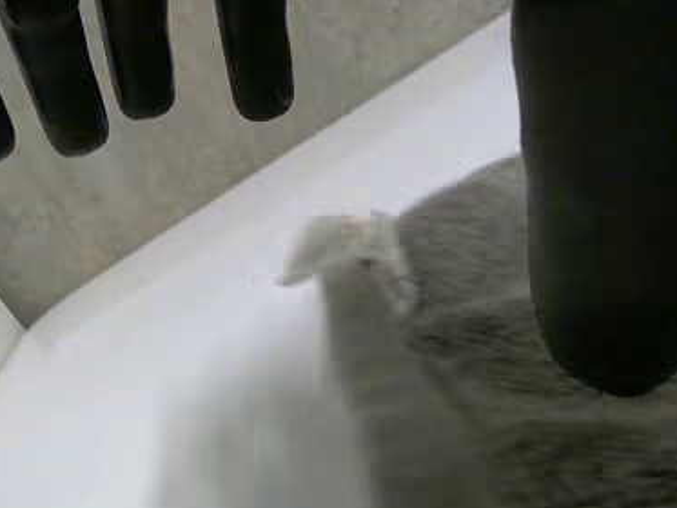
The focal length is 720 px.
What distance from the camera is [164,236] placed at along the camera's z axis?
58.5 cm

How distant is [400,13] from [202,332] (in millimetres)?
366

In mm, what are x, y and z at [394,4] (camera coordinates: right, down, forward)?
(43, -201, 589)

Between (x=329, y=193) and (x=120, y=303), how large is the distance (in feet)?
0.535

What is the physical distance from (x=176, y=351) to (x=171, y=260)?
0.591 ft

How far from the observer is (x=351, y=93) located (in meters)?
0.600

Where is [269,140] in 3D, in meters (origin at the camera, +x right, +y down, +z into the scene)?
(-0.059, -0.095, 0.598)

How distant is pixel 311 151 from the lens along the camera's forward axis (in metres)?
0.559

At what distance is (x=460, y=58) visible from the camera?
0.553 metres

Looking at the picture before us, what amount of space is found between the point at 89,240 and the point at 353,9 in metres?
0.290

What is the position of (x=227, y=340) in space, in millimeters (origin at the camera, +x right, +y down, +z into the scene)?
(-49, 38, 307)

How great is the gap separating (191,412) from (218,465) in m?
0.048

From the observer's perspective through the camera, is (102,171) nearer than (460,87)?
No

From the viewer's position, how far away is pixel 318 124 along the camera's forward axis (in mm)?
601

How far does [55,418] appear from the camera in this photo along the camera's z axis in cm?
34.4

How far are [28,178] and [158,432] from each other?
382 millimetres

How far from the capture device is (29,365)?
0.467 m

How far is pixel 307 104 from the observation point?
0.597 m

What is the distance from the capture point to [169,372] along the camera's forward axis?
0.312 meters
